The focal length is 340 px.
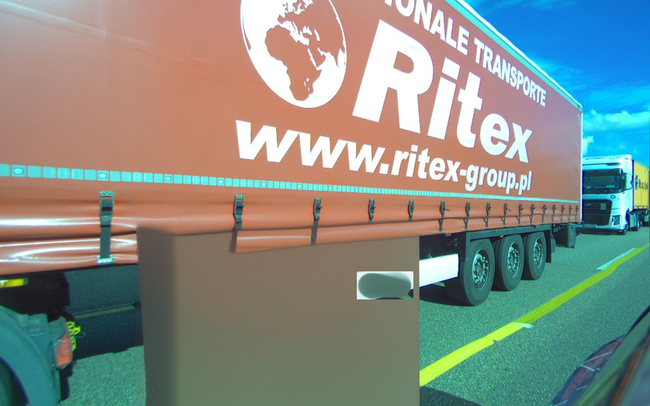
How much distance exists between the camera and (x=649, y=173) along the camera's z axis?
823 inches

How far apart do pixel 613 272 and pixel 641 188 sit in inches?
651

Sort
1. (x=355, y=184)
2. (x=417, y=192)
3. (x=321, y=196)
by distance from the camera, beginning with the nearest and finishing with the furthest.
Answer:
1. (x=355, y=184)
2. (x=321, y=196)
3. (x=417, y=192)

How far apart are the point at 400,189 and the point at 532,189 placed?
398cm

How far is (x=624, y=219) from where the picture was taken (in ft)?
52.1

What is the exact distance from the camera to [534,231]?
6.43 m

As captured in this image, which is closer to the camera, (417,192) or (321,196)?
(321,196)

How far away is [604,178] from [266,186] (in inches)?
869

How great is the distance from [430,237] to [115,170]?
12.7ft

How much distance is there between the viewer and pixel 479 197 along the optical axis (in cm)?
499

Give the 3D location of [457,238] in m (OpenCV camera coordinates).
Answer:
(1.90, 0.53, 4.67)

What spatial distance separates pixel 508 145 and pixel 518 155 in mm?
446

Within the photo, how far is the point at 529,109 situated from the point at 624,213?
1472 centimetres

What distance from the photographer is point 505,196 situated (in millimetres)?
5329

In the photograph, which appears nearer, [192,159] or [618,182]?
[192,159]

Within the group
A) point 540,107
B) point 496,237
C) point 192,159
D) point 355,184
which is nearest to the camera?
point 192,159

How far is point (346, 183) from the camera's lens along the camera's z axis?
9.26ft

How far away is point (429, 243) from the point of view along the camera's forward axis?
4.74 m

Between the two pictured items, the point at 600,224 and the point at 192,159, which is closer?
the point at 192,159

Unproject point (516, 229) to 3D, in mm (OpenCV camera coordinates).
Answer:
(3295, 494, 5647)

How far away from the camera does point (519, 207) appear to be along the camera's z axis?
18.5ft

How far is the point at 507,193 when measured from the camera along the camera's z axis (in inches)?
208

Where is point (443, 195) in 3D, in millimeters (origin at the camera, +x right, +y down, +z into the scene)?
(1535, -44, 4203)
